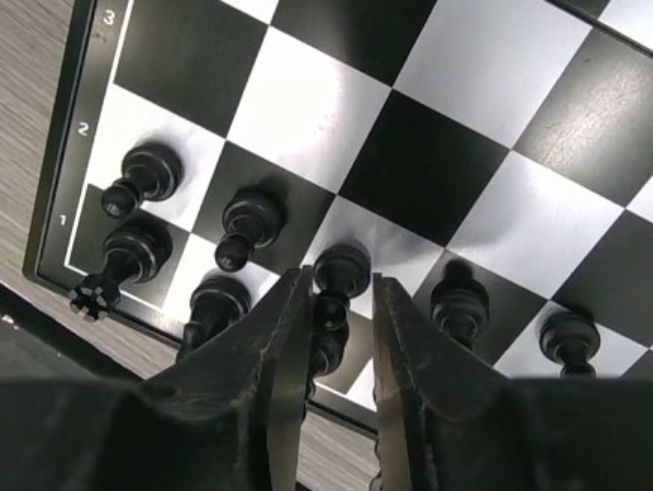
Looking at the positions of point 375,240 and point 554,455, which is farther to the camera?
point 375,240

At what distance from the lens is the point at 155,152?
0.498 feet

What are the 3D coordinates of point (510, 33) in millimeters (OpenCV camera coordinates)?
(39, -45, 122)

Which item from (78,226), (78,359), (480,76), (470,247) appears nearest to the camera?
(480,76)

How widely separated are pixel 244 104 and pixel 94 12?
0.135 feet

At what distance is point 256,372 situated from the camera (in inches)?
3.40

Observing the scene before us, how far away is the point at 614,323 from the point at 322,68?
0.331 ft

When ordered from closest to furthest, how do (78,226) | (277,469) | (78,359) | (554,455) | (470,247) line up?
(554,455), (277,469), (470,247), (78,226), (78,359)

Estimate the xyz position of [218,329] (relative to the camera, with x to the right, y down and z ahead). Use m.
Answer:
(-0.029, 0.022, 0.162)

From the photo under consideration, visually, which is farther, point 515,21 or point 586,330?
point 586,330

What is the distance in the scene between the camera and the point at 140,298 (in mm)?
183

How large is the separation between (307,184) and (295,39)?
3.6cm

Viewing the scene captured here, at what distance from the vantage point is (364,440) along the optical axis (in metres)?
0.220

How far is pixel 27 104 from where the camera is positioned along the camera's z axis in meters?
0.174

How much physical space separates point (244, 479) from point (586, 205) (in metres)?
0.104

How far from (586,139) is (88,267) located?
14.4cm

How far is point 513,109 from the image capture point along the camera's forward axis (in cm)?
13.0

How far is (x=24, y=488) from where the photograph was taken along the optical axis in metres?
0.032

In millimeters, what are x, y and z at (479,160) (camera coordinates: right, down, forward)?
(36, -20, 138)

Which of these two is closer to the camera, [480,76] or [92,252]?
[480,76]

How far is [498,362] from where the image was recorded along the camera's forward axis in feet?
0.552

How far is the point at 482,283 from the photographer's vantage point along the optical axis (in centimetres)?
15.6

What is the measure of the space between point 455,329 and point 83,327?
139 millimetres
